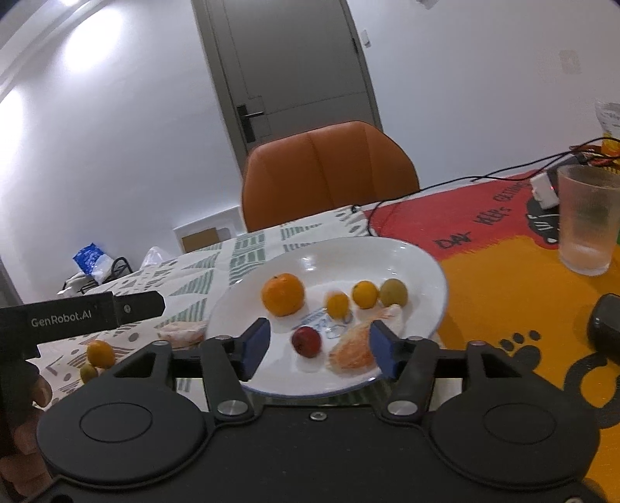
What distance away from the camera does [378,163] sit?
2.504 ft

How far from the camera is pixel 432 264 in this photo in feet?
0.77

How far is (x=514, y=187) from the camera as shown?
0.45 metres

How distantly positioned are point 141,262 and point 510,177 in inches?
82.52

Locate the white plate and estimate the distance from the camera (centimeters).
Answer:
(426, 267), 23.8 centimeters

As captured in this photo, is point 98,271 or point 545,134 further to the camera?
point 98,271

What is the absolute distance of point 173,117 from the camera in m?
1.44

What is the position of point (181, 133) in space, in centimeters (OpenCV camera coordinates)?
(-83.3, -73.8, 149.4)

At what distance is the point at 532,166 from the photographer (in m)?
0.60

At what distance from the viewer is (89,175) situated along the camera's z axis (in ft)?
4.80

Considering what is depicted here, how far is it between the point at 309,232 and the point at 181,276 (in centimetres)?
22.9

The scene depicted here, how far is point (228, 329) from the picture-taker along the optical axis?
0.810 ft

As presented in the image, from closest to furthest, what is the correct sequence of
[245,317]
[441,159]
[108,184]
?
[245,317]
[441,159]
[108,184]

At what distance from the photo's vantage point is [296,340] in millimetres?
218

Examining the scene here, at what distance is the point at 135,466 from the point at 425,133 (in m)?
1.36

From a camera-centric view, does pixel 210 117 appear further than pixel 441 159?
Yes

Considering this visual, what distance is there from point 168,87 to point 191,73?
0.17 metres

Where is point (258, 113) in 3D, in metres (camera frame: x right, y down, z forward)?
(-0.351, -0.829, 1.517)
